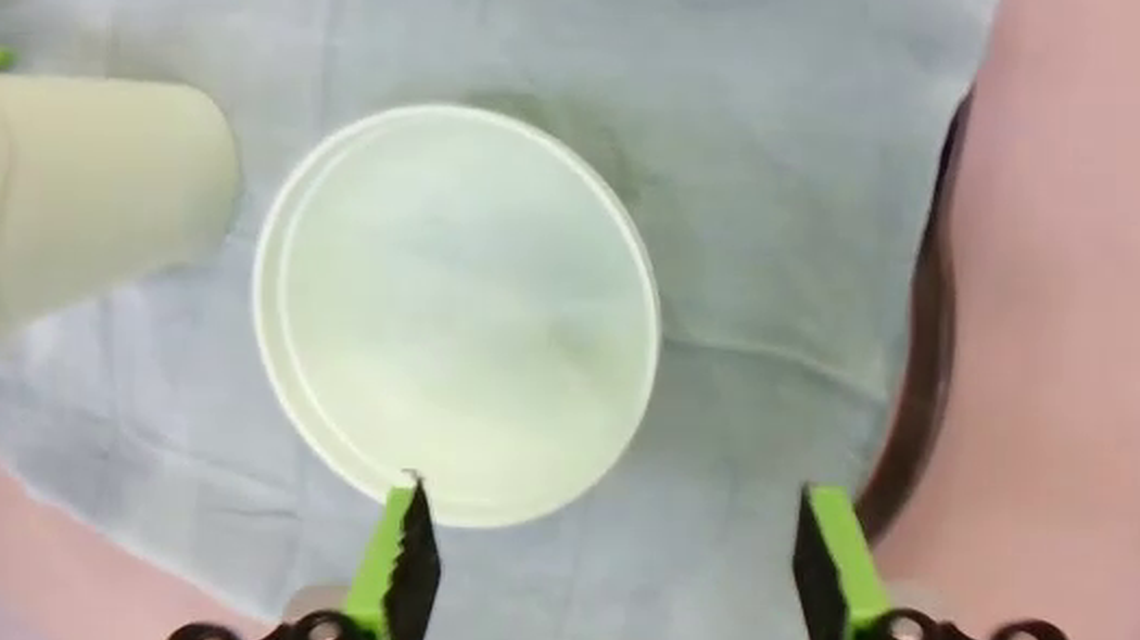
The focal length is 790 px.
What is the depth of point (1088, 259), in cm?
20.7
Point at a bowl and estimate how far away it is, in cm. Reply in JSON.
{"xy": [457, 313], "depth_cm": 24.7}
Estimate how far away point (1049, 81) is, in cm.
19.9
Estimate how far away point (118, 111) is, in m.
0.208
